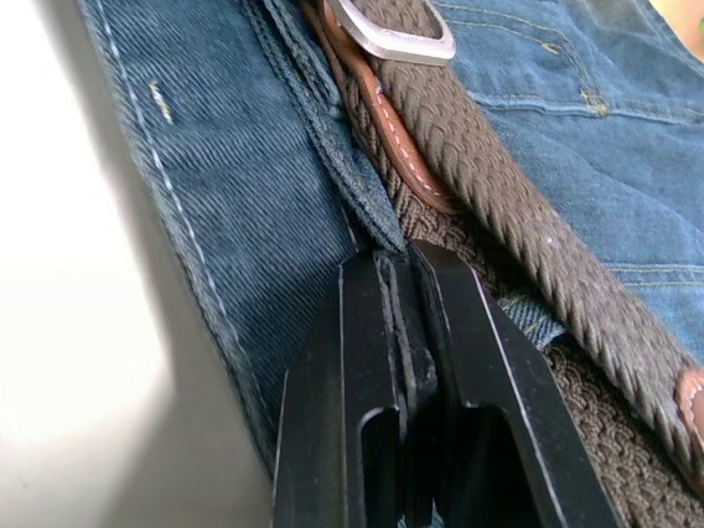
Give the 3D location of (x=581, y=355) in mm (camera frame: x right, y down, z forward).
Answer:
(41, 16, 87)

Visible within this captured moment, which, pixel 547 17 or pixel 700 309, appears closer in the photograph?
pixel 700 309

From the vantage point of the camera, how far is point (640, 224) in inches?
6.07

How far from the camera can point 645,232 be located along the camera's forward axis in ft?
0.507

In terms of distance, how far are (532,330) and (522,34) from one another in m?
0.147

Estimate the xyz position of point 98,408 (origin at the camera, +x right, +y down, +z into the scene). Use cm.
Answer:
(-4.2, 2.4, 8.0)

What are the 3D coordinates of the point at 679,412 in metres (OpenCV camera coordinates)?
(0.054, 0.025, 0.079)

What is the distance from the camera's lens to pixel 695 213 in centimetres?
20.1

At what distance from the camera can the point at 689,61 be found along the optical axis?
25.8 cm

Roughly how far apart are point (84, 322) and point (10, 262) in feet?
0.051

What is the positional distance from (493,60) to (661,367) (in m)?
0.115

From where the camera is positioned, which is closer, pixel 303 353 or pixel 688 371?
pixel 303 353

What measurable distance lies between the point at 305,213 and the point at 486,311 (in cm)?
4.4

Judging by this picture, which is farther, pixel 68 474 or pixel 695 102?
pixel 695 102

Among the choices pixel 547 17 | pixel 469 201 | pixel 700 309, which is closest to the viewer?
pixel 469 201

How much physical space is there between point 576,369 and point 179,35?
0.336ft

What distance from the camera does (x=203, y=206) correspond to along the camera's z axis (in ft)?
0.291

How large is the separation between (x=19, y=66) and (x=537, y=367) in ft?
0.352

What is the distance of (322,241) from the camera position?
0.315 ft

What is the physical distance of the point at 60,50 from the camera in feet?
0.324

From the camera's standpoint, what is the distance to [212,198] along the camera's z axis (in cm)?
9.0

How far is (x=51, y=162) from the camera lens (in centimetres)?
9.0

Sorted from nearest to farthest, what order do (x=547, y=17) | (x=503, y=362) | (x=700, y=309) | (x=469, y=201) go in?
(x=503, y=362), (x=469, y=201), (x=700, y=309), (x=547, y=17)
